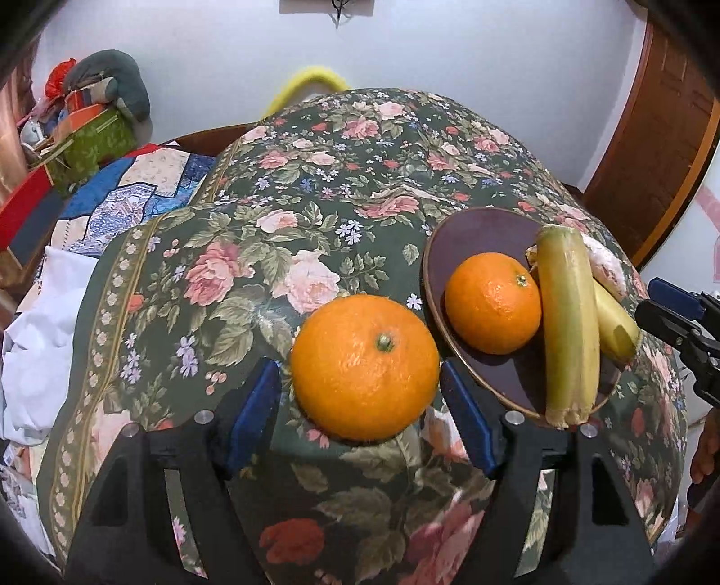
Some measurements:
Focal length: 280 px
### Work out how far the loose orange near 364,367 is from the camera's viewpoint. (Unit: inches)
3.8

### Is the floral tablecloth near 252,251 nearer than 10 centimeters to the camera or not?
Nope

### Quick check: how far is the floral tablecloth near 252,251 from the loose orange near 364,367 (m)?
0.124

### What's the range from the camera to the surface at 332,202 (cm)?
24.0

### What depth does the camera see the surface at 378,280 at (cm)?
18.1

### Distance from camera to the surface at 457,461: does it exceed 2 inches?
Yep

